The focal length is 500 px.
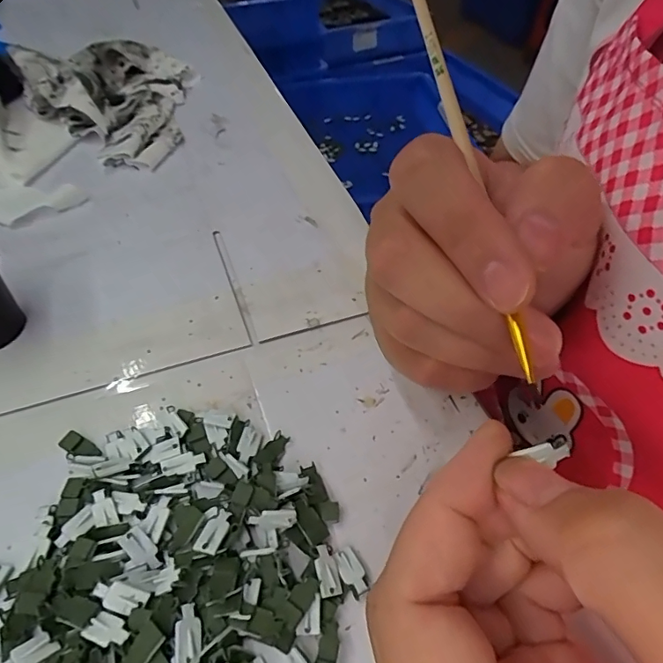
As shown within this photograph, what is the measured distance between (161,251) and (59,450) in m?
0.111

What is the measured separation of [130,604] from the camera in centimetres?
13.7

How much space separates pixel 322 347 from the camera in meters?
0.211

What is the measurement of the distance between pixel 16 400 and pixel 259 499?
105 millimetres

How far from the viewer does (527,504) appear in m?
0.101

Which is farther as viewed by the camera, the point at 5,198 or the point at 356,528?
the point at 5,198

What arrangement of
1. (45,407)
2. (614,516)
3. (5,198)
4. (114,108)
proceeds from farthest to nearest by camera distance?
(114,108) > (5,198) > (45,407) > (614,516)

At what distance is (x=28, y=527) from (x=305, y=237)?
16.7 cm

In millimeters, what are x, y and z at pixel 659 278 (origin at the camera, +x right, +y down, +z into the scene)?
(93, -15, 140)

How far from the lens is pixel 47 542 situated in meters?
0.155

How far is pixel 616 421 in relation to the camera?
17.2 cm

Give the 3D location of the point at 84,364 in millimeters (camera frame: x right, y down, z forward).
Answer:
(-98, 13, 203)

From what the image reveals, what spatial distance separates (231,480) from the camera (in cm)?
17.1

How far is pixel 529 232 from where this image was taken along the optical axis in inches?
5.19

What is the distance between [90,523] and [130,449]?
0.084 feet

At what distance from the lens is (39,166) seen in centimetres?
29.0

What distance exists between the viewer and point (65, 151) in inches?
12.26

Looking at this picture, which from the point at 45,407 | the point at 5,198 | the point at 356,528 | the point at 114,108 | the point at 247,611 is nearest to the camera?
the point at 247,611

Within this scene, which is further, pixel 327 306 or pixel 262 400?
pixel 327 306

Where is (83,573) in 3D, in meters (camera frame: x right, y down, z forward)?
(-0.071, 0.069, 0.145)

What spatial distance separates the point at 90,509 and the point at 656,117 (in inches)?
8.33

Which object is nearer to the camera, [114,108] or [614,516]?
[614,516]

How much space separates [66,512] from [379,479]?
102 mm
